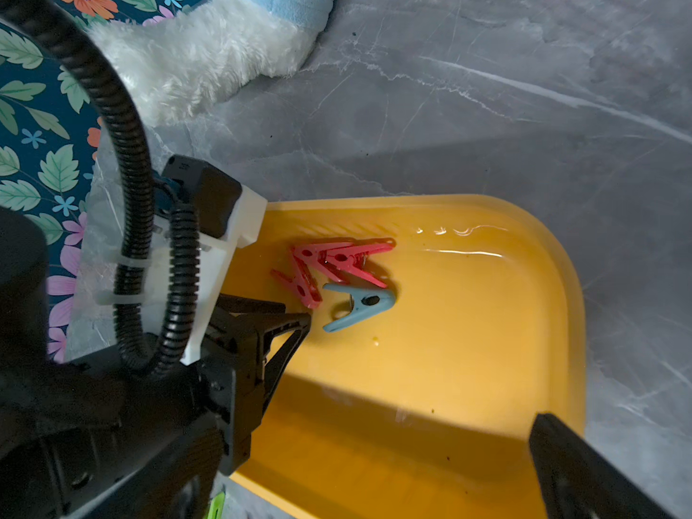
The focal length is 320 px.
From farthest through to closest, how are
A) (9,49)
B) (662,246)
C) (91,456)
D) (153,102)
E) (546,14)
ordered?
(9,49)
(153,102)
(546,14)
(662,246)
(91,456)

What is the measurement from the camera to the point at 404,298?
0.216 metres

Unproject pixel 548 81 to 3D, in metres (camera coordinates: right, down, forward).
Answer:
(0.129, -0.106, 0.192)

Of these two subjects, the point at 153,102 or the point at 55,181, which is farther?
the point at 55,181

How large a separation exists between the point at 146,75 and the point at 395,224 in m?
0.191

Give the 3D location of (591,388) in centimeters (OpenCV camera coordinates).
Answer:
(13.3, 6.5, 16.5)

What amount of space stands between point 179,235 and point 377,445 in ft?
0.580

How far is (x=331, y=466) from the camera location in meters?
0.201

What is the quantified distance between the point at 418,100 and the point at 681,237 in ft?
0.584

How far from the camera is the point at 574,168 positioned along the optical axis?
180 millimetres

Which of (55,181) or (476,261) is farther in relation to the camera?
(55,181)

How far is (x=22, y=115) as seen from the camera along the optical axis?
49.2cm

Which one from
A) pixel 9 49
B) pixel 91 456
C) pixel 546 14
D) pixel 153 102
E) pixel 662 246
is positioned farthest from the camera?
pixel 9 49

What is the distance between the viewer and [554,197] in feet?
0.603

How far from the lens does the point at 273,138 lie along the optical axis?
320 mm

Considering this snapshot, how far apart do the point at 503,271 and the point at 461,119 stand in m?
0.106

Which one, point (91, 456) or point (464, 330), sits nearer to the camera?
point (91, 456)

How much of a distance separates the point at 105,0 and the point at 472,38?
1.739ft

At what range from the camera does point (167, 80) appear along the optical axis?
227 mm

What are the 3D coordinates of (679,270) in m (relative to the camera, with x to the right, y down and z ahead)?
(0.169, 0.006, 0.151)

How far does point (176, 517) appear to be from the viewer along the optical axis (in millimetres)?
88

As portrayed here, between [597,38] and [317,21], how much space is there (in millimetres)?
208

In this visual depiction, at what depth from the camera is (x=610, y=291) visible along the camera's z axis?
165mm
